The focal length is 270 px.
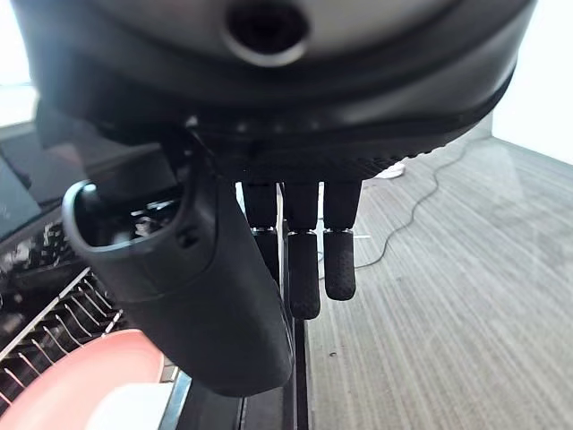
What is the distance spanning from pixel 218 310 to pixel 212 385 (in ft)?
0.10

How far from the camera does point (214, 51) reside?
0.04m

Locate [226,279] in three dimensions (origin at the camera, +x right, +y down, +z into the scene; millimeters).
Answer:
(-13, 12, 61)

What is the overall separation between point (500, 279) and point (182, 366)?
3.092 ft

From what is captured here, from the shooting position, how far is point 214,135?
5.5 cm

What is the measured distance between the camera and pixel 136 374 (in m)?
0.27

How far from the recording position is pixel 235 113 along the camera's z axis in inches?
2.04

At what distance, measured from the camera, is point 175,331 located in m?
0.06

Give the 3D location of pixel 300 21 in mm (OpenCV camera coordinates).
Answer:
(2, -31, 42)

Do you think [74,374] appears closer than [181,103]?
No

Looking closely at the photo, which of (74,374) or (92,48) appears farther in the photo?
(74,374)

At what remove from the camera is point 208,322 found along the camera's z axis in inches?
2.52

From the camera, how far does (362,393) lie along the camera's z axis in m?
0.65

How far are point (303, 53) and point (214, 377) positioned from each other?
0.265 feet

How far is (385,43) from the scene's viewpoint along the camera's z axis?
0.05m

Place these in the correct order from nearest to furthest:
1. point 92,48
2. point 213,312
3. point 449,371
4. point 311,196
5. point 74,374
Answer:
point 92,48, point 213,312, point 311,196, point 74,374, point 449,371

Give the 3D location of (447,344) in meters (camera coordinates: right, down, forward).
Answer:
(0.399, 0.295, 0.667)

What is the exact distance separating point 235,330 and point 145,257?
0.102 ft

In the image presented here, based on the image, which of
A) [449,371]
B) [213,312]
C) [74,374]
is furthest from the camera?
[449,371]

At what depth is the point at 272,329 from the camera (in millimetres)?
80

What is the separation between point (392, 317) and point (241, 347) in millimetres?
797

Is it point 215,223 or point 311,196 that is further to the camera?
point 311,196

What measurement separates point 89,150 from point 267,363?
0.235ft
